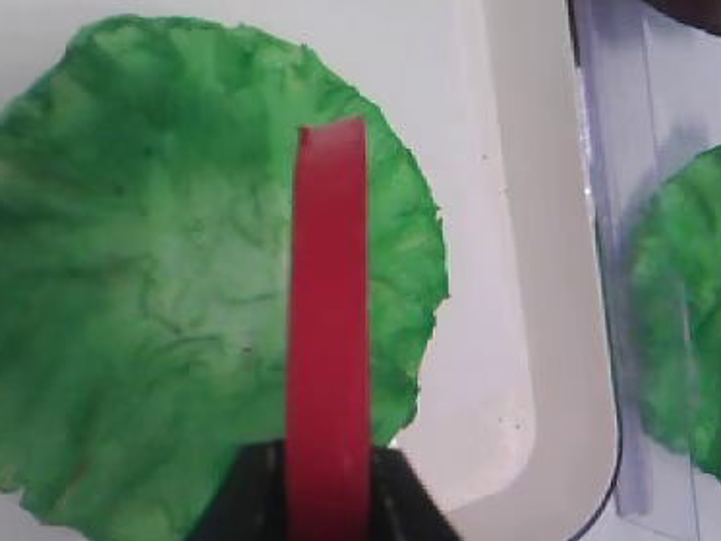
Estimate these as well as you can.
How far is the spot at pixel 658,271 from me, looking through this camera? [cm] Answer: 28.5
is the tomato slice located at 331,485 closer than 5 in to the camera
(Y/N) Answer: Y
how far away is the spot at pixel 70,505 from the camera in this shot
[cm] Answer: 19.5
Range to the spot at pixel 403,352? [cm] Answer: 23.3
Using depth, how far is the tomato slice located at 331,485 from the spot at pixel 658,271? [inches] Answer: 8.3
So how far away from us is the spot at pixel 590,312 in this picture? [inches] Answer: 10.4
